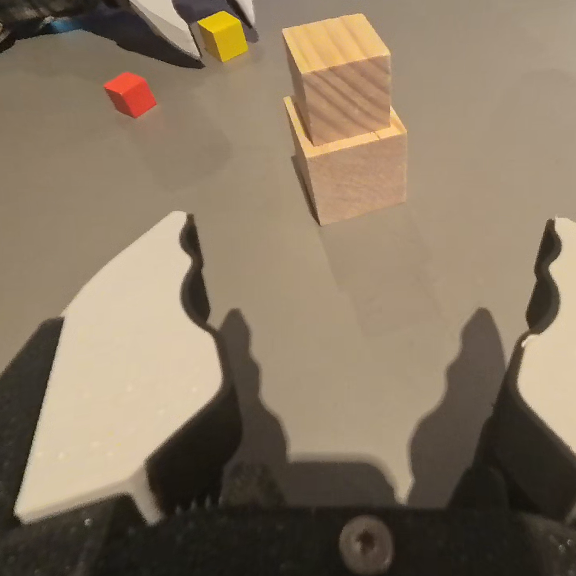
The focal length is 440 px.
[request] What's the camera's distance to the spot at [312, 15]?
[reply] Roughly 37.0cm
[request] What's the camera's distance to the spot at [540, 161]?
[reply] Roughly 23.4cm
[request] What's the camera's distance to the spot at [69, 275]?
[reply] Roughly 25.9cm
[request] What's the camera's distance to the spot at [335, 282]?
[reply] Roughly 22.1cm
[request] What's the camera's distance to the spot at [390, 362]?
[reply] Roughly 19.4cm
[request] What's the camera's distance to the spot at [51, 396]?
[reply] Roughly 8.0cm
